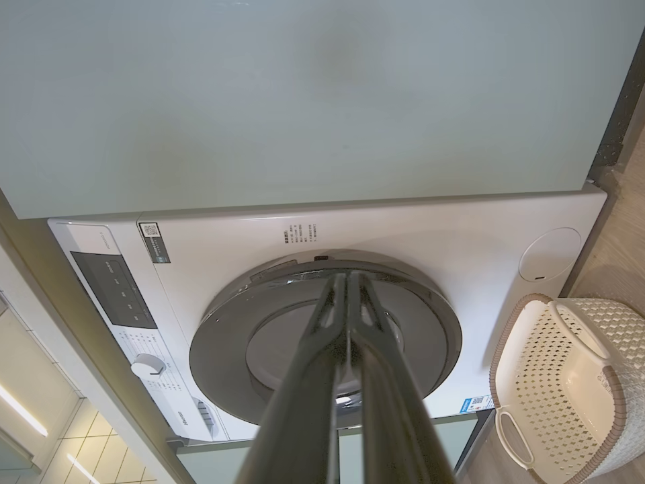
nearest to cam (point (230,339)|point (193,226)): point (193,226)
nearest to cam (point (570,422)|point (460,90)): point (460,90)
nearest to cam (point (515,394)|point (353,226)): point (353,226)
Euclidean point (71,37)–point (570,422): 91.9 centimeters
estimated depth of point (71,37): 33.7 centimeters
